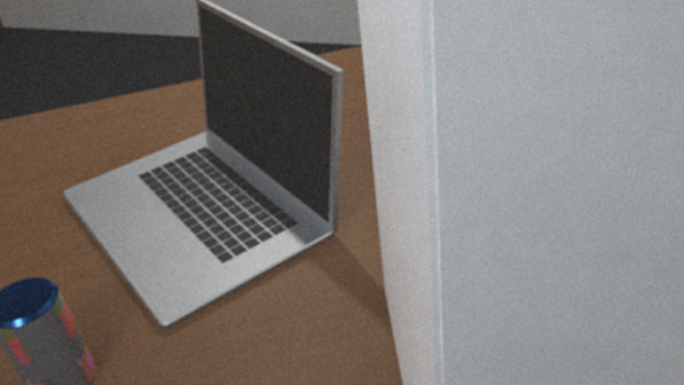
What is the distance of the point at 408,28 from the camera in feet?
0.92

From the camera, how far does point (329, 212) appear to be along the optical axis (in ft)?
2.80

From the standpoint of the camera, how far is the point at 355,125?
1.09m

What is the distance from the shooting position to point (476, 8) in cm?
23.7

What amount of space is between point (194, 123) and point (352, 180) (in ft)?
1.11

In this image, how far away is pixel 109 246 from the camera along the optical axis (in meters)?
0.88

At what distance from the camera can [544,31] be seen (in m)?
0.24

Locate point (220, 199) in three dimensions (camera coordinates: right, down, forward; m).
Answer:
(-0.167, 0.010, 0.940)

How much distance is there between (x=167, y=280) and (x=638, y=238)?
622 millimetres

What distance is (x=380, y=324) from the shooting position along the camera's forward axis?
0.74 metres

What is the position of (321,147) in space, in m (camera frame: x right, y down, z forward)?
(-0.025, -0.056, 0.823)

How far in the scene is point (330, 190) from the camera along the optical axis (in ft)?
2.74

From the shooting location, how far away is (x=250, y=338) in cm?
74.5

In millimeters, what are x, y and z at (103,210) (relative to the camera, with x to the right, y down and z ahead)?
(-329, 24, 951)
